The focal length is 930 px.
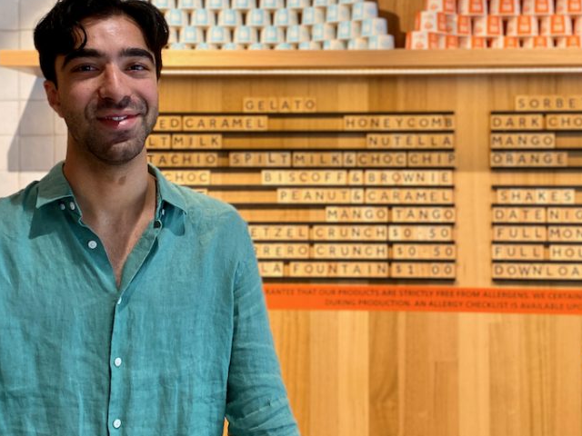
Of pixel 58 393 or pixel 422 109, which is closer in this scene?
pixel 58 393

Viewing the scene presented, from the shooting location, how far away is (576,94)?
320 cm

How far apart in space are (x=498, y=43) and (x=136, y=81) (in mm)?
1775

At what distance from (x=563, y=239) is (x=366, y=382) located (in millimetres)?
855

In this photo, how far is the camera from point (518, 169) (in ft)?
10.6

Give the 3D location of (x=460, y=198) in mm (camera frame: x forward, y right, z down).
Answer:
(3277, 598, -69)

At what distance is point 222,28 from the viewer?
3160 millimetres

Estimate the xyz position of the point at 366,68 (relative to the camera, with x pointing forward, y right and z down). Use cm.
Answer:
(304, 25, -49)

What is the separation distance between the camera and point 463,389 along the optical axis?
10.8 ft

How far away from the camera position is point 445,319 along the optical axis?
129 inches

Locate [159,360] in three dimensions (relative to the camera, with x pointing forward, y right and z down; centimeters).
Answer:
(162, -22, 24)

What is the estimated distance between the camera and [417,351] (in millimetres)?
3300

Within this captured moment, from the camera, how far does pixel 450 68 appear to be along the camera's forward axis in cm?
303

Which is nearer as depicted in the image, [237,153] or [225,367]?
[225,367]

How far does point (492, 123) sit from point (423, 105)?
0.25 meters

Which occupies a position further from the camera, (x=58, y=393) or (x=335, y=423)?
(x=335, y=423)

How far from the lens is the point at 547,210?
3.23 metres

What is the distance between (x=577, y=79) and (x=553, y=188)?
389 mm

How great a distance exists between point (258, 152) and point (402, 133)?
52 cm

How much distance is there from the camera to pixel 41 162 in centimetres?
343

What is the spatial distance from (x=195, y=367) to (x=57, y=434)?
0.25 metres
